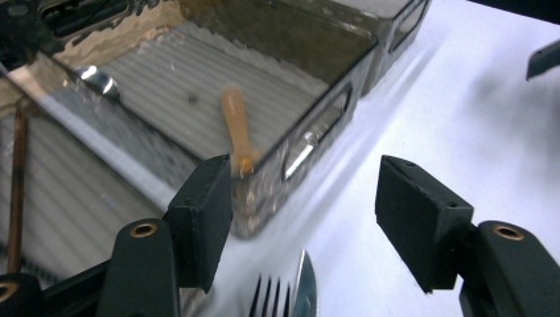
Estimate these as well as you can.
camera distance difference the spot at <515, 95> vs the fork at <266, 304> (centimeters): 12.4
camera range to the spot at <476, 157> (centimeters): 24.0
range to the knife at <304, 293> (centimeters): 17.1
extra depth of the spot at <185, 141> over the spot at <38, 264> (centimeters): 6.3
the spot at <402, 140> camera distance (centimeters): 24.8
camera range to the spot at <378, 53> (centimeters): 24.1
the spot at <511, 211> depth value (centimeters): 21.1
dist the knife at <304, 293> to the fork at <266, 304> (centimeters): 2.4
